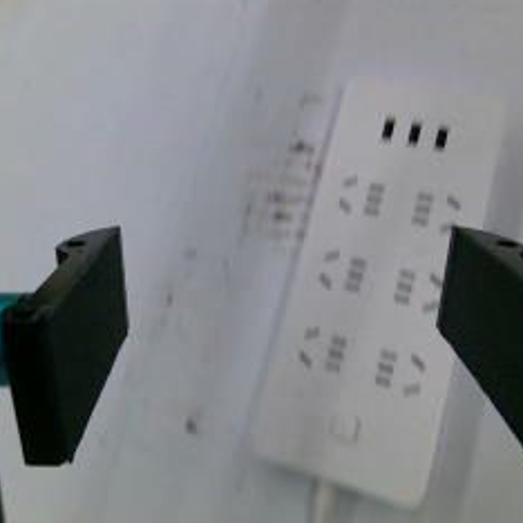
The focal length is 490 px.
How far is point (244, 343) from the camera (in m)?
0.29
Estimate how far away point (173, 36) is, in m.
0.34
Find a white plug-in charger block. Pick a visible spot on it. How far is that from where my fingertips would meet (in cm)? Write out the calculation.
Where the fingertips would meet: at (284, 263), depth ≈ 11.2 cm
White plug-in charger block: at (354, 392), depth ≈ 23.9 cm
Ahead = object depth - fingertip depth = 23.9 - 11.2 = 12.7 cm
Right of the fingertips ≈ 4.6 cm
Down from the fingertips ≈ 6.6 cm
Distance = √(ahead² + right² + down²) = √(12.7² + 4.6² + 6.6²) = 15.0 cm
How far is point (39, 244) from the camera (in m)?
0.33
